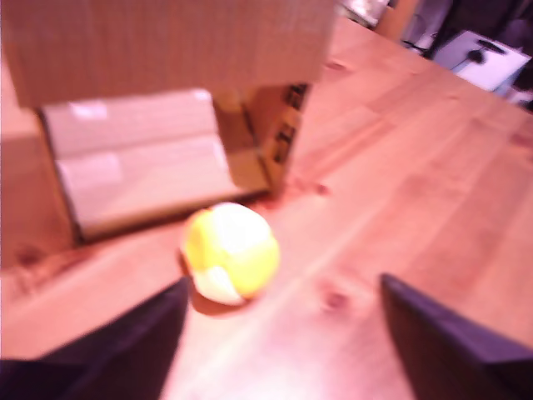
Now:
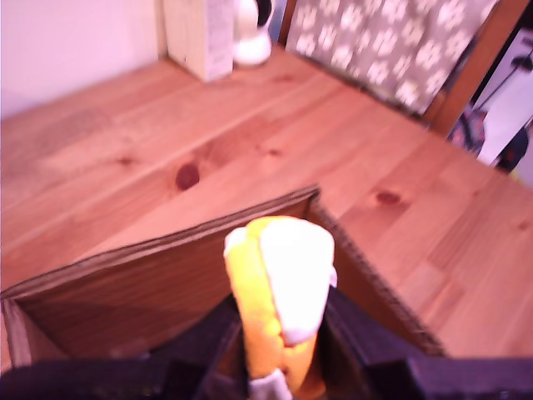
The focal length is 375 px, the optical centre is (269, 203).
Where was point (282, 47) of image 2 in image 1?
out of view
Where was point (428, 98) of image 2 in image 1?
[379, 10]
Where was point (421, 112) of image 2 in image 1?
[374, 24]
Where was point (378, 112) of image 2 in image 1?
hidden
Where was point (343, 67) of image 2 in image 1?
out of view
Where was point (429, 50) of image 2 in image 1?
out of view
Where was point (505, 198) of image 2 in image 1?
[439, 80]
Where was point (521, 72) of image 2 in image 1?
[474, 63]
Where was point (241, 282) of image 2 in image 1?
moved
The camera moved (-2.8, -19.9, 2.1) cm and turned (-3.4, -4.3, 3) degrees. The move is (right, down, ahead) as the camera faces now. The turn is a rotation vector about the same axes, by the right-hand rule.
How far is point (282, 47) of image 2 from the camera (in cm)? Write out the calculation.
Same point in image 1: out of view, so can't triangulate
Estimated depth ≈ 63.5 cm
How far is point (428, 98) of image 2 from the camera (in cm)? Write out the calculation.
Same point in image 1: (379, 10)
Lens distortion: small
Without the rotation = (379, 10) rotated by (3.4, 4.3, -3) degrees = (403, -31)
Disparity in y = -31 - 98 = -129 px
Pixels from centre = -31 - 203 = -234 px
Depth = (focal length * move down - pixels from centre * move ahead) / disparity = (375 * (-19.9) - (-234) * 2.1) / (-129) = (-7462.5 - (-491.4)) / (-129) = -6971.1 / (-129) = 54.0 cm
